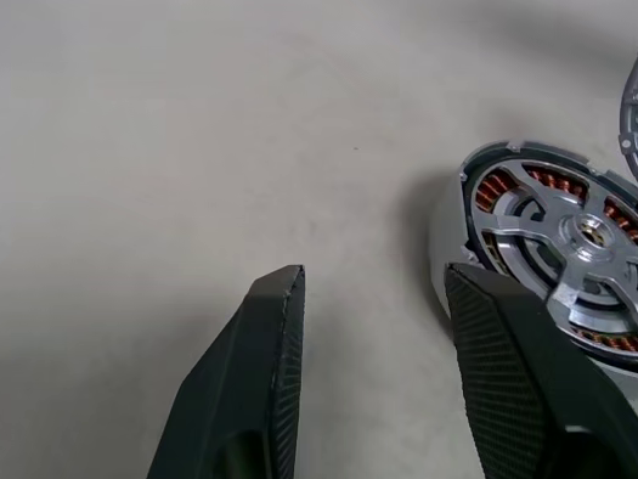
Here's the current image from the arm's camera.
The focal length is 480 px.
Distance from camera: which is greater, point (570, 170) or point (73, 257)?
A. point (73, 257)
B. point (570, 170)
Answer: B. point (570, 170)
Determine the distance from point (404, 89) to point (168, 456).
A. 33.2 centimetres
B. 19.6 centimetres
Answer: B. 19.6 centimetres
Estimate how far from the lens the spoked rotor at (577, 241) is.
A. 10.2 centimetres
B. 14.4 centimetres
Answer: B. 14.4 centimetres
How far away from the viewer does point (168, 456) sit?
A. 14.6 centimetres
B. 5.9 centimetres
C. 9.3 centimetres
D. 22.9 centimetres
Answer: B. 5.9 centimetres
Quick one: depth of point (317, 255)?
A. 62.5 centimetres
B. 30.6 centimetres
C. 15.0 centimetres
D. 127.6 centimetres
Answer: C. 15.0 centimetres
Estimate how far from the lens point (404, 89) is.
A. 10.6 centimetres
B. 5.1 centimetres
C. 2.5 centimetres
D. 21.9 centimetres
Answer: D. 21.9 centimetres
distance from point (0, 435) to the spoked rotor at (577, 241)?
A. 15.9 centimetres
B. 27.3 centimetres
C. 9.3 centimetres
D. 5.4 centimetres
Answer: A. 15.9 centimetres
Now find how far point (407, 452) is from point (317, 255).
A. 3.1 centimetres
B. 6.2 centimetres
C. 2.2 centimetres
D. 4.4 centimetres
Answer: B. 6.2 centimetres
